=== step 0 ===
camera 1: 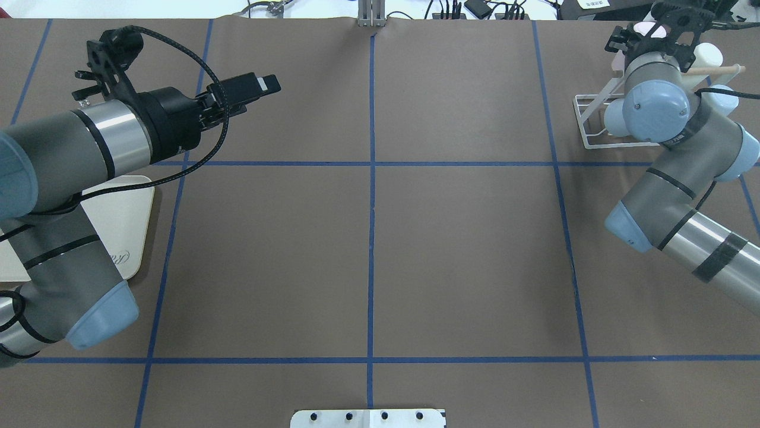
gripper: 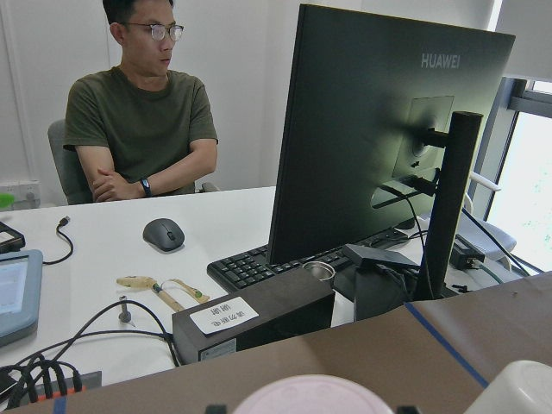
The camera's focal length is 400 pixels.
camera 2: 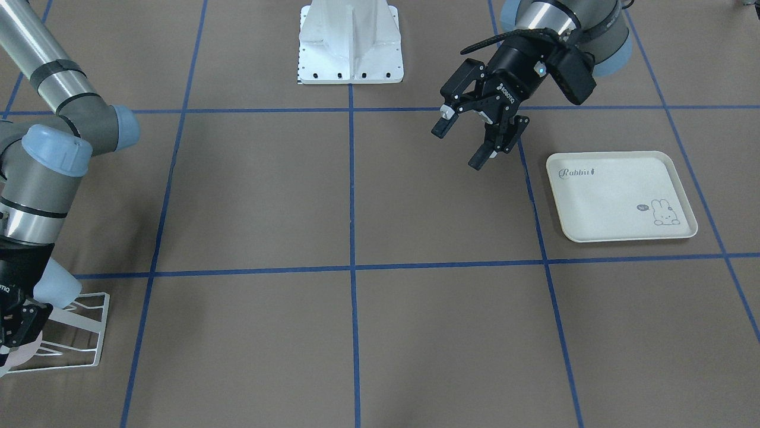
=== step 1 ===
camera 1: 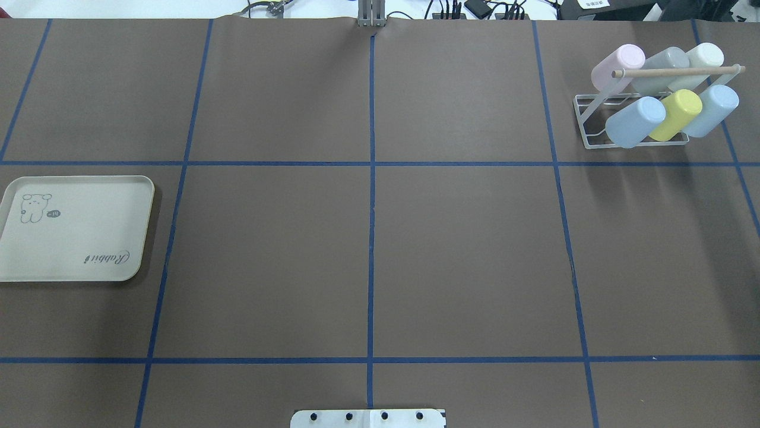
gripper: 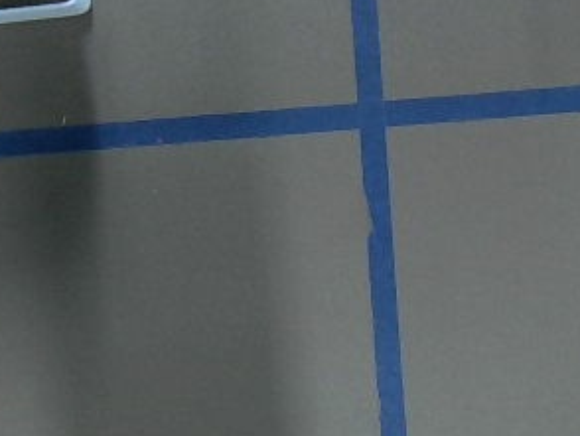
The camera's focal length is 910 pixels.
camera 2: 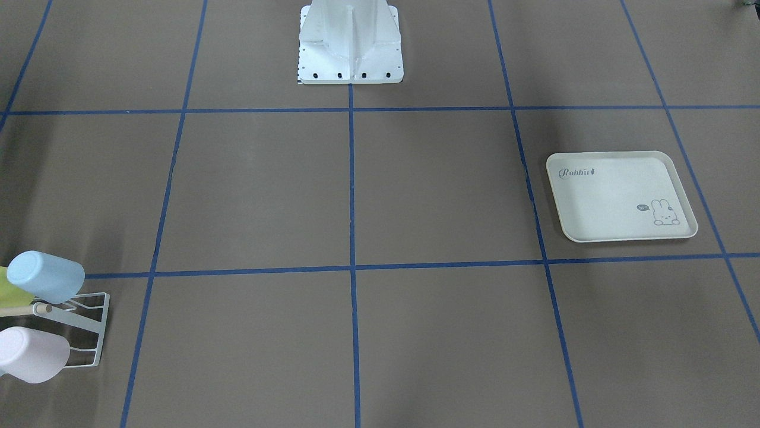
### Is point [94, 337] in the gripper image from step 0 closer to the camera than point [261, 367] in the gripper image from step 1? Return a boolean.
false

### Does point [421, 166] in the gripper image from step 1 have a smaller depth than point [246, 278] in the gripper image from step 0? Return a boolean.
true

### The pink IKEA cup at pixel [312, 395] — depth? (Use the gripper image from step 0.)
16.3 cm

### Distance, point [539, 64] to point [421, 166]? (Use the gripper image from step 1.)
5.9 cm

